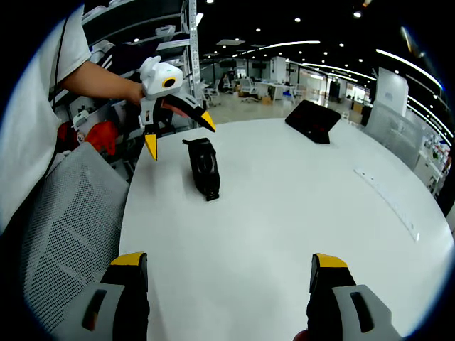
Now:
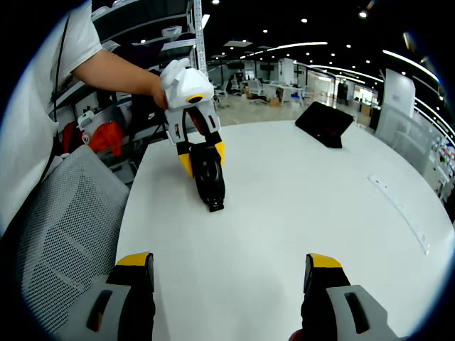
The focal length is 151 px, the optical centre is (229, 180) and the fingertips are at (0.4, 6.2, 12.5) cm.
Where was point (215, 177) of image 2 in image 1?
[211, 169]
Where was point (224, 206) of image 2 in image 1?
[219, 196]
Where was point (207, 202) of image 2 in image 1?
[204, 192]
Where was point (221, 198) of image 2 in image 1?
[217, 188]
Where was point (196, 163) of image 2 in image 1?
[194, 157]
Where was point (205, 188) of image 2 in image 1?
[201, 179]
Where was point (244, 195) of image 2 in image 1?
[237, 187]
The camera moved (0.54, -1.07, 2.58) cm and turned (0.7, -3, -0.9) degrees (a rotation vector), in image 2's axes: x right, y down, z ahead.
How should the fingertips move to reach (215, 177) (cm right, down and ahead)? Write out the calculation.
In image 1: (211, 169)
Lens distortion: small
Without the rotation = (211, 169) rotated by (-0.7, 3, 0.9) degrees = (219, 171)
Disparity in y = 171 - 177 = -6 px, too small to triangulate
Estimated depth ≈ 24.0 cm
Right of the camera = (x - centre x) · depth / focal length = (215 - 229) · 24.0 / 151 = -2.2 cm
Down from the camera = (y - centre y) · depth / focal length = (177 - 180) · 24.0 / 151 = -0.5 cm
From the fingertips = (right, down, depth) - fingertips = (-2.2, -0.5, 24.0) - (0.4, 6.2, 12.5) = (-2.6, -6.7, 11.5) cm
Is that point where the fingertips would close? no
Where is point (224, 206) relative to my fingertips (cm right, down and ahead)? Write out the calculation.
In image 1: (219, 196)
Lens distortion: small
Without the rotation = (219, 196) rotated by (-0.7, 3, 0.9) degrees = (227, 198)
Disparity in y = 198 - 206 = -8 px, too small to triangulate
Estimated depth ≈ 25.4 cm
Right of the camera = (x - centre x) · depth / focal length = (224 - 229) · 25.4 / 151 = -0.8 cm
Down from the camera = (y - centre y) · depth / focal length = (206 - 180) · 25.4 / 151 = 4.4 cm
From the fingertips = (right, down, depth) - fingertips = (-0.8, 4.4, 25.4) - (0.4, 6.2, 12.5) = (-1.2, -1.8, 12.9) cm
Is that point where the fingertips would close? no
